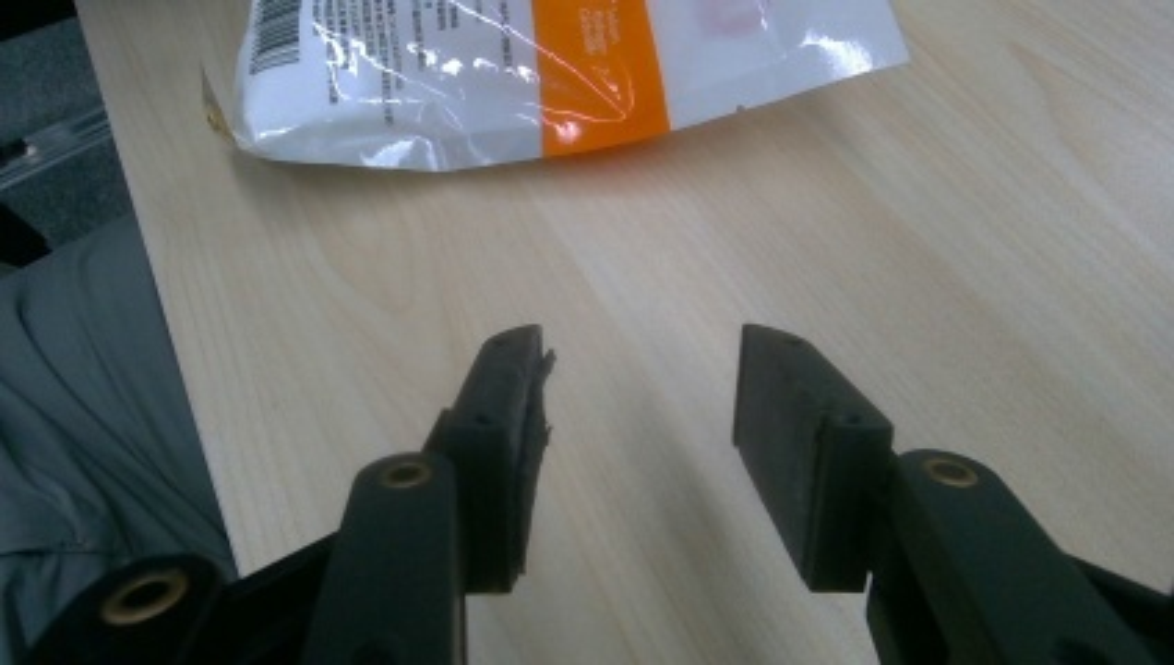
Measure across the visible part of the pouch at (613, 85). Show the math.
Actual size ~ 16.6 cm
Edges: (239, 85), (818, 85)
Size in pixels = 818 - 239 = 579 px
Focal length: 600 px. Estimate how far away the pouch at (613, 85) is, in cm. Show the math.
Depth = focal length * actual size / size in pixels = 600 * 16.6 / 579 = 17.2 cm
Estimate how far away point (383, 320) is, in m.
0.169
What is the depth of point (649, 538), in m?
0.136
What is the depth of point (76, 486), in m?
0.217
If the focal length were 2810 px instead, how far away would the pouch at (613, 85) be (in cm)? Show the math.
Depth = focal length * actual size / size in pixels = 2810 * 16.6 / 579 = 80.6 cm
